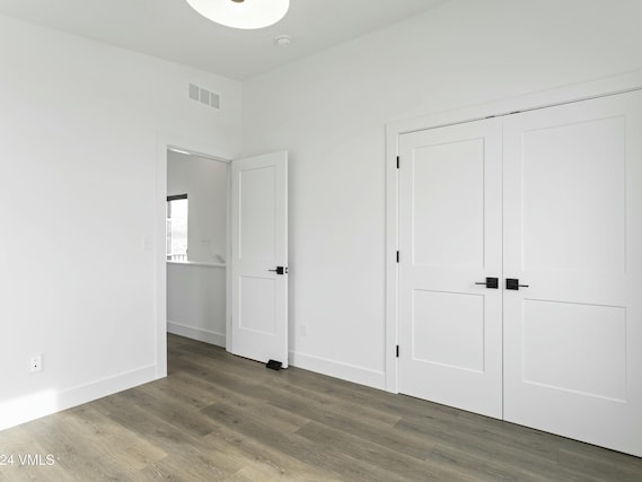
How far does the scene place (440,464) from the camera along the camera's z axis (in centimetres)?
208

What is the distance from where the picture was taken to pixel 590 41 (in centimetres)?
224

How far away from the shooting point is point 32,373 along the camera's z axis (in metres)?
2.79

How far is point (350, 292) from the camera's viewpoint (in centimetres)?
334

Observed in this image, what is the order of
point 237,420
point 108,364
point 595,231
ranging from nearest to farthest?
point 595,231
point 237,420
point 108,364

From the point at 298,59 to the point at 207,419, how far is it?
322 cm

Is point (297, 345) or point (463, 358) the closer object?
point (463, 358)

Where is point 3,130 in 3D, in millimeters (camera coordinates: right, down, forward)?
(-2191, -765, 2687)

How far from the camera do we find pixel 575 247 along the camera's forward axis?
7.55ft

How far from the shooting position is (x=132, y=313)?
3353 mm

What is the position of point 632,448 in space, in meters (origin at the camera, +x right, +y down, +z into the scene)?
(1.80, 1.20, 2.12)

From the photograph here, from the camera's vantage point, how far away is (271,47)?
3.42 metres

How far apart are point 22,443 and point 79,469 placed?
0.61m

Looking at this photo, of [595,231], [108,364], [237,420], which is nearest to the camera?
[595,231]

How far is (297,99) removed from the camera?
12.2 feet

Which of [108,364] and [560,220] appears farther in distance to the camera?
[108,364]

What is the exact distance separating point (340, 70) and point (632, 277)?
2.71 meters

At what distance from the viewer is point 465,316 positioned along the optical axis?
272 centimetres

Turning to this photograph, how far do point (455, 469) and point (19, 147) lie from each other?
139 inches

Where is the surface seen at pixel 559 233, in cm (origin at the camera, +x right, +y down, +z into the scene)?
(152, -5, 236)

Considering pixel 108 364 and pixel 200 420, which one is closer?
pixel 200 420

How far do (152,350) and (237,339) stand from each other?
34.8 inches

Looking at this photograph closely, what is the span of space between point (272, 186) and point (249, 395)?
1.91 meters
